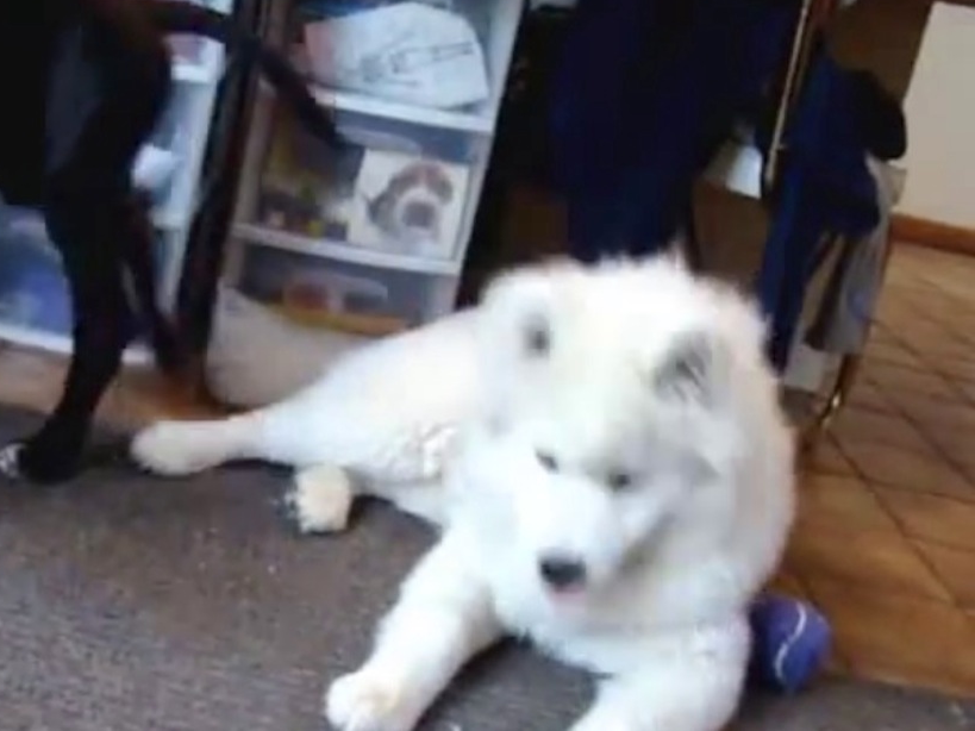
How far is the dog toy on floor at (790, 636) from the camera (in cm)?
183.3
